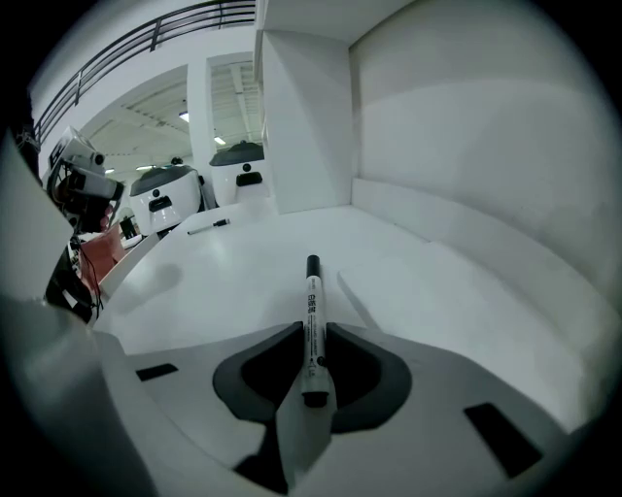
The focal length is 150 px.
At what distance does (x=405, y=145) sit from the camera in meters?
0.225

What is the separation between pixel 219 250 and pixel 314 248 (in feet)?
0.589

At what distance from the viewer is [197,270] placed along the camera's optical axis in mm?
202

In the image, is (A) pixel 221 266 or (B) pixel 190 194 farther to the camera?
(B) pixel 190 194

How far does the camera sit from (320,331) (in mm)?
105

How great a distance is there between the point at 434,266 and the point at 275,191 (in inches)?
14.56

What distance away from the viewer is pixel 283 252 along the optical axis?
0.228m

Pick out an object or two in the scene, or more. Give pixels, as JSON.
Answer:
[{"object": "marker", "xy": [312, 315]}]

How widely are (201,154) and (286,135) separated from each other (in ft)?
5.174

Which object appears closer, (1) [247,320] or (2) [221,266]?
(1) [247,320]

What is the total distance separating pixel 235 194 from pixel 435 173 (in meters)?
1.031

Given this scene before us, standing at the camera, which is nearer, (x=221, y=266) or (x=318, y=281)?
(x=318, y=281)

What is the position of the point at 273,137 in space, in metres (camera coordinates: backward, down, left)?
(-0.289, -0.271, 0.091)

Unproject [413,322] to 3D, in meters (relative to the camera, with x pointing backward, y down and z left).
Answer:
(-0.102, 0.061, -0.086)

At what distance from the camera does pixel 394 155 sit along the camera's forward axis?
26.1 centimetres

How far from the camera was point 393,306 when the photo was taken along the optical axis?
11.9 cm

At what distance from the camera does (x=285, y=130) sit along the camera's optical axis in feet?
0.945

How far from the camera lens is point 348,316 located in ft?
0.421
